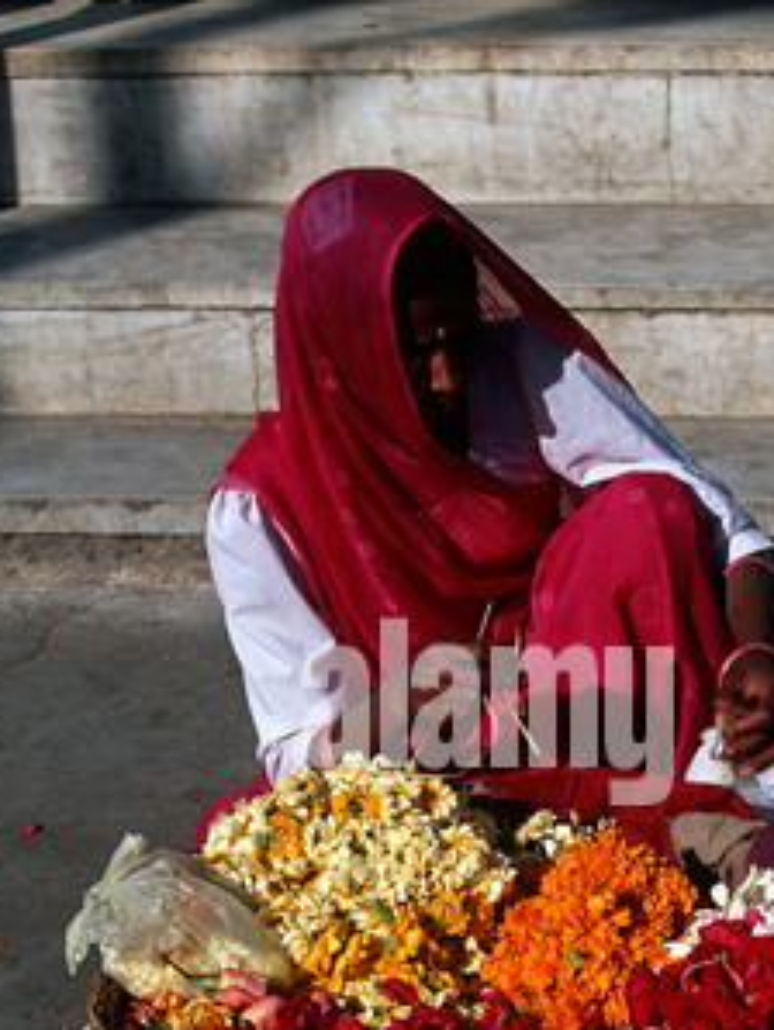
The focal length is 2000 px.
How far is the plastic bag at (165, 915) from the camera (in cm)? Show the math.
Edge pixels: (65, 964), (291, 964)
Real span: about 31.9 cm
Span in the image = 291 - 65 = 226 px
Depth = focal length * real span / span in the image = 2000 * 31.9 / 226 = 282.3 cm
